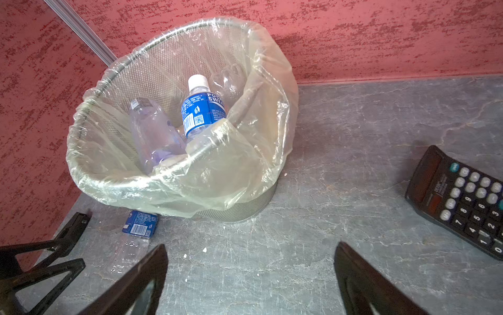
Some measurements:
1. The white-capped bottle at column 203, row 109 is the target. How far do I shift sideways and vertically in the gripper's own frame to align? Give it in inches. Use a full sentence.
To line the gripper up with the white-capped bottle at column 203, row 109 in its own frame, it should move 2.5 in to the left and 1.3 in up.
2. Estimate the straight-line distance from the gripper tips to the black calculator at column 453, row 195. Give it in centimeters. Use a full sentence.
The black calculator at column 453, row 195 sits 39.5 cm from the gripper's fingertips.
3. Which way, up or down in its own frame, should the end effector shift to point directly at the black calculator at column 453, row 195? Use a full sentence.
In the gripper's frame, pointing straight at the black calculator at column 453, row 195 requires the gripper to move down.
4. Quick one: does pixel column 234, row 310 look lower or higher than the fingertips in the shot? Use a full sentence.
Pixel column 234, row 310 is lower in the shot.
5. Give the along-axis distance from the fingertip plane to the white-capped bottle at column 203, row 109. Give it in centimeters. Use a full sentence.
Projected onto the approach axis, the distance from the fingertips to the white-capped bottle at column 203, row 109 comes to 17.3 cm.
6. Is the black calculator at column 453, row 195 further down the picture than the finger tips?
No.
